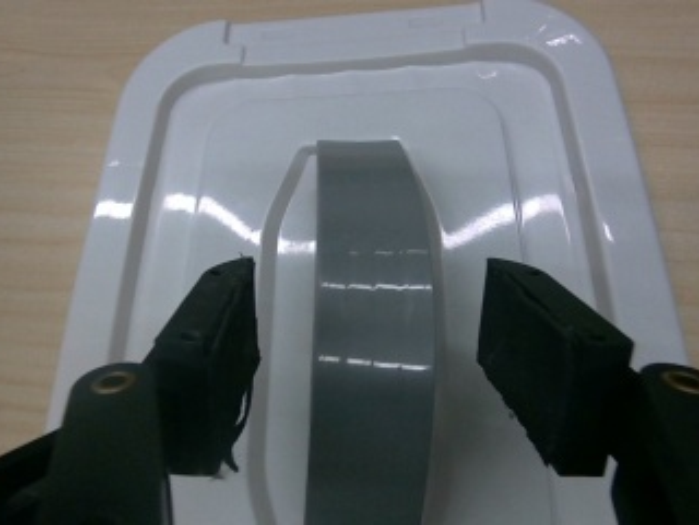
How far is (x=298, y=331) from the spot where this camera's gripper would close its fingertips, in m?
0.040

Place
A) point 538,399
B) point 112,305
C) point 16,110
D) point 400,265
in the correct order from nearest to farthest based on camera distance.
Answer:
1. point 538,399
2. point 400,265
3. point 112,305
4. point 16,110

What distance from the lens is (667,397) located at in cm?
6.5

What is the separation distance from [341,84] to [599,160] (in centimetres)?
8.9

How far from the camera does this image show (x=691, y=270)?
141mm

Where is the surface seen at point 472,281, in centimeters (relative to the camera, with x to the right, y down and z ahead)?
(3.7, 0.6, 14.5)

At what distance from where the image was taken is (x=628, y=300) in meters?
0.139

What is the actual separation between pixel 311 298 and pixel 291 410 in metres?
0.034

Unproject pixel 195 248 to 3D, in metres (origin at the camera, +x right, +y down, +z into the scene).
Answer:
(-0.051, -0.005, 0.156)

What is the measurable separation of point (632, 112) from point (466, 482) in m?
0.129

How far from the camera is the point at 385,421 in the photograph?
9.4 centimetres

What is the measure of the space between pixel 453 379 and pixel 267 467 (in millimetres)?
58

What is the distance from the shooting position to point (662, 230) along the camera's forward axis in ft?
0.476

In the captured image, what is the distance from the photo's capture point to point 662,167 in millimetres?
152

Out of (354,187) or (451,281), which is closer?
(354,187)

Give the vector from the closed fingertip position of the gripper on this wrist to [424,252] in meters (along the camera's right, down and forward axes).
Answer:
(0.012, -0.009, -0.010)

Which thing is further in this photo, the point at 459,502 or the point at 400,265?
the point at 459,502

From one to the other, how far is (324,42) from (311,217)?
69 millimetres

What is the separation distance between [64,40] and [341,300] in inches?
7.27

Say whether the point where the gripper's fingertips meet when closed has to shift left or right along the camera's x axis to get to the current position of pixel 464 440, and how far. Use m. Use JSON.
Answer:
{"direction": "right", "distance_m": 0.027}

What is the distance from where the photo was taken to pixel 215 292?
0.084m

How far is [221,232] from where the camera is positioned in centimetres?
15.7

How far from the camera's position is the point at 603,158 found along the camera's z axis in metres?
0.150

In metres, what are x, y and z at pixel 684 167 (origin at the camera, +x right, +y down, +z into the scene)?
(0.104, -0.030, 0.151)

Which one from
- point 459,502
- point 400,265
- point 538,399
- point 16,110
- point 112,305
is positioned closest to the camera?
point 538,399

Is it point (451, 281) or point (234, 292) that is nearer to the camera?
point (234, 292)

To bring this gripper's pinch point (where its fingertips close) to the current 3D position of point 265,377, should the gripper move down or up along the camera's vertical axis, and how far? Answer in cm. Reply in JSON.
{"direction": "down", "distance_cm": 2.8}
